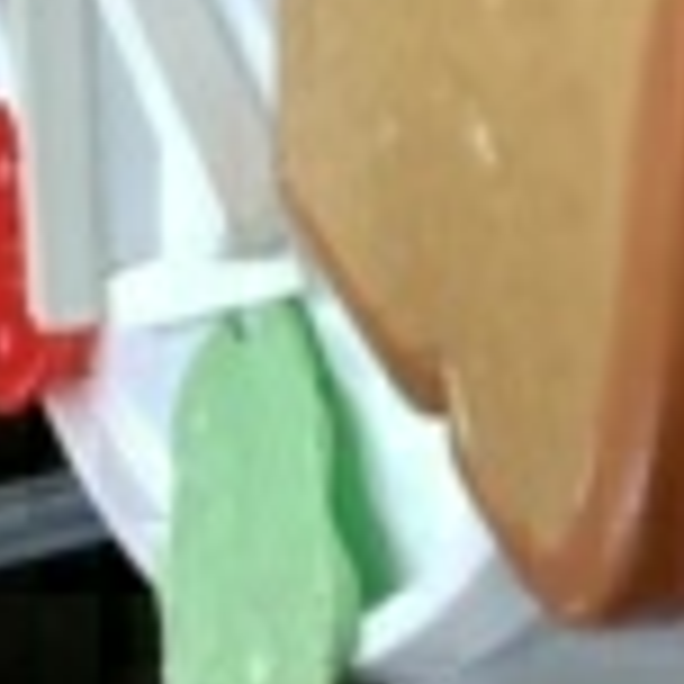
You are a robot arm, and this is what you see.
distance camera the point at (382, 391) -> About 16.6 cm.
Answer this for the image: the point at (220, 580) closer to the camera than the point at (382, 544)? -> No.
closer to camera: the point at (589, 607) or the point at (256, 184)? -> The point at (589, 607).
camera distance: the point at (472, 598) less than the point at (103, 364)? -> Yes.
